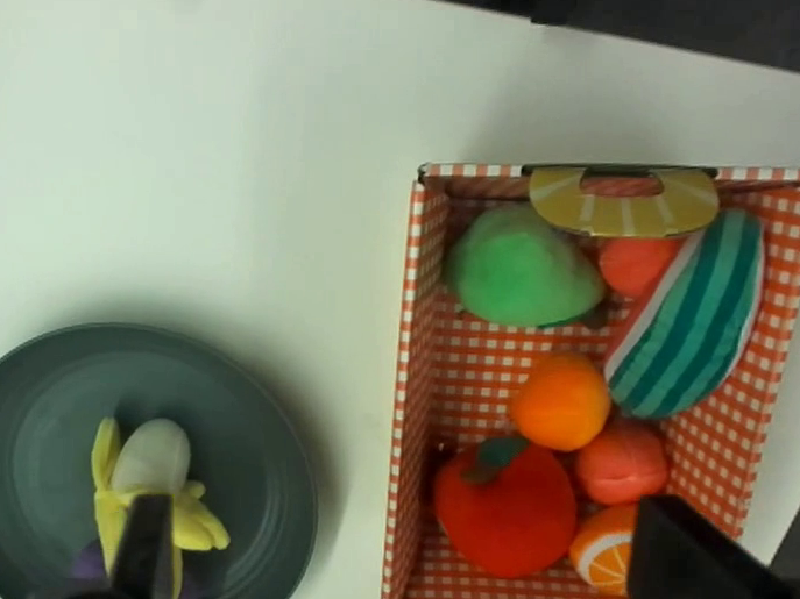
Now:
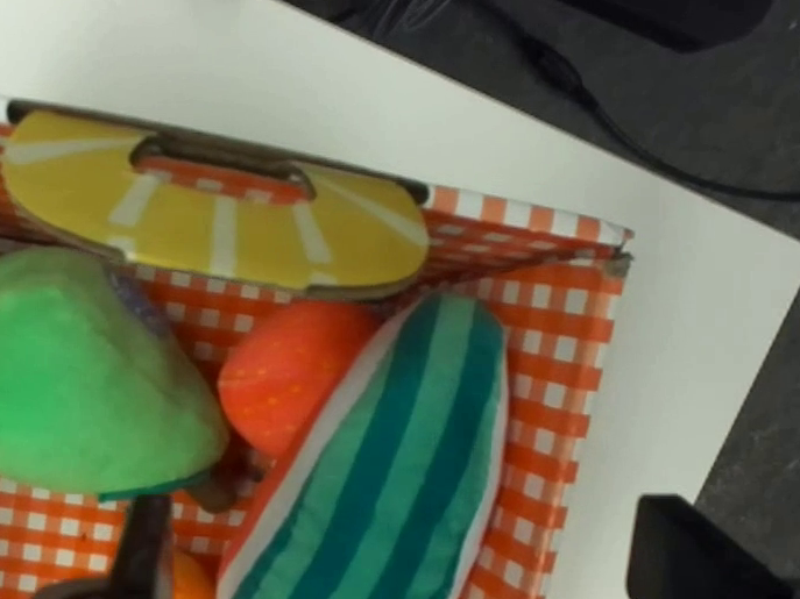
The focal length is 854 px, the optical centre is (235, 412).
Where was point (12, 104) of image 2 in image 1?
[523, 167]
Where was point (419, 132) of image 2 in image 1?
[710, 97]
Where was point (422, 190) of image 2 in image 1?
[714, 171]
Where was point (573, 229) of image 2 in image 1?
[795, 176]
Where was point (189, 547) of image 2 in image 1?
[578, 349]
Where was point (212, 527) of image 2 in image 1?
[590, 337]
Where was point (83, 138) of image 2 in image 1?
[560, 180]
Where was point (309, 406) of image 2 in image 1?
[653, 271]
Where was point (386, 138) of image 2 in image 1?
[689, 105]
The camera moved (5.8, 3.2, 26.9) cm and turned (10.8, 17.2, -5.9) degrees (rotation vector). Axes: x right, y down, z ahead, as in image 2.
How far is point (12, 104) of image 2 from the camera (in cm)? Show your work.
In image 1: (523, 167)
Lens distortion: small
Corrected for the turn = (523, 167) rotated by (-10.8, -17.2, 5.9) degrees = (265, 359)
Parallax in y = 359 - 104 = 255 px
Pixels from centre = 359 - 412 = -53 px
Depth = (focal length · move down - pixels from centre · move ahead) / parallax = (854 · 3.2 - (-53) · 26.9) / 255 = (2732.8 - (-1425.7)) / 255 = 4158.5 / 255 = 16.3 cm
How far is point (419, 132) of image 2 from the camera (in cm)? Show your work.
In image 1: (710, 97)
Lens distortion: small
Corrected for the turn = (710, 97) rotated by (-10.8, -17.2, 5.9) degrees = (419, 324)
Parallax in y = 324 - 132 = 192 px
Pixels from centre = 324 - 412 = -88 px
Depth = (focal length · move down - pixels from centre · move ahead) / parallax = (854 · 3.2 - (-88) · 26.9) / 192 = (2732.8 - (-2367.2)) / 192 = 5100 / 192 = 26.6 cm
